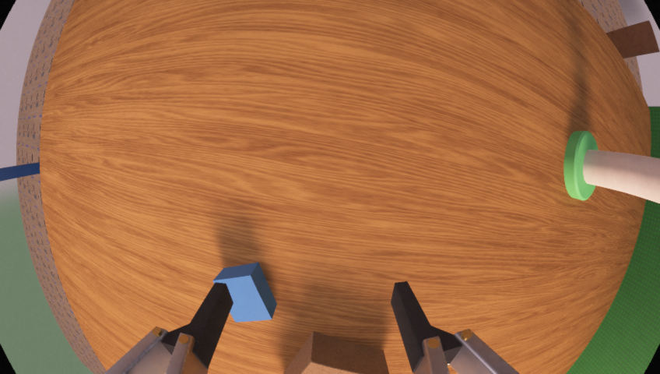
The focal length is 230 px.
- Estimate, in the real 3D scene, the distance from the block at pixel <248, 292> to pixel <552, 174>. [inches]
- It's about 13.4 in.
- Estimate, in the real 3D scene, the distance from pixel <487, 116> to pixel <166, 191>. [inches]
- It's about 12.1 in.
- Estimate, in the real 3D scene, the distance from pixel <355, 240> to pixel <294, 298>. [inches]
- It's about 3.2 in.
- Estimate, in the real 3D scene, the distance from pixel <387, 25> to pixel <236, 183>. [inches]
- It's about 7.3 in.
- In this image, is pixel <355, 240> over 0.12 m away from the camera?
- Yes
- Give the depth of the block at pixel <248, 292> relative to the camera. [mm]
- The depth is 166 mm.
